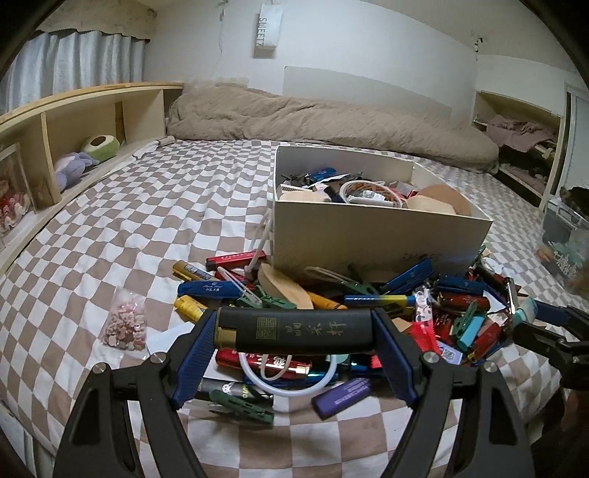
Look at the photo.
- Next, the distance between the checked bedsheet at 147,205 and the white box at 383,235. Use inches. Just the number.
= 17.1
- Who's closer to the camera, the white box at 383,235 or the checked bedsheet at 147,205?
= white box
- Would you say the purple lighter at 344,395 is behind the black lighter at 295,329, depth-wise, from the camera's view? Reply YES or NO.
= YES
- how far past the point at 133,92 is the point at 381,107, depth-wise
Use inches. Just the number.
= 21.8
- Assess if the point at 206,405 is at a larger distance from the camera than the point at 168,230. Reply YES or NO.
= NO
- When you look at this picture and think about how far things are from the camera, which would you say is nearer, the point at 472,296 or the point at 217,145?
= point at 472,296
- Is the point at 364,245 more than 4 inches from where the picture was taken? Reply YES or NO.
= YES
